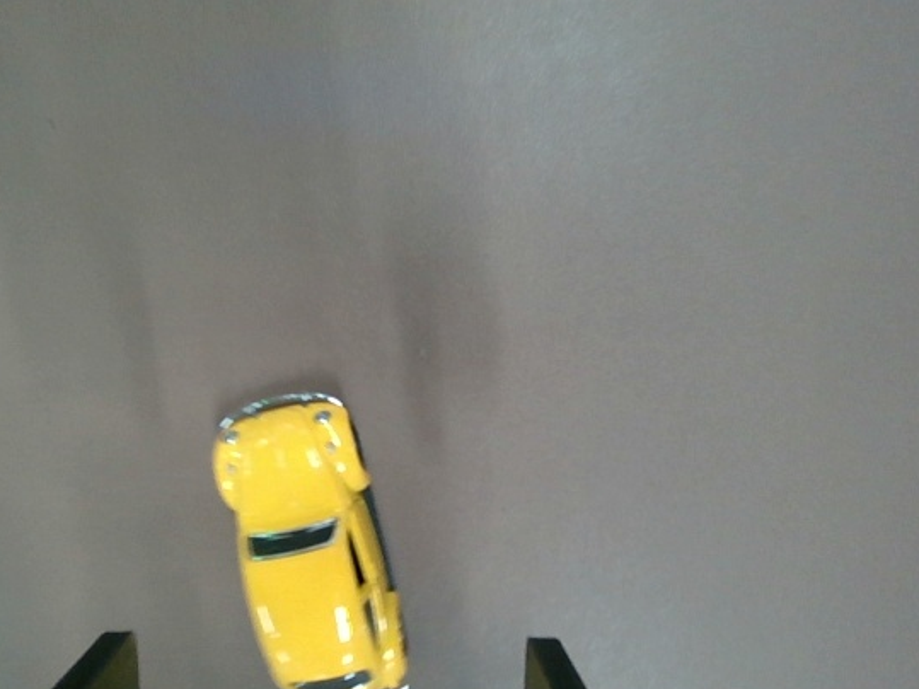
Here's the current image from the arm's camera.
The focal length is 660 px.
The distance from the fingertips to the yellow beetle car at pixel (292,474) is 5.5 centimetres.
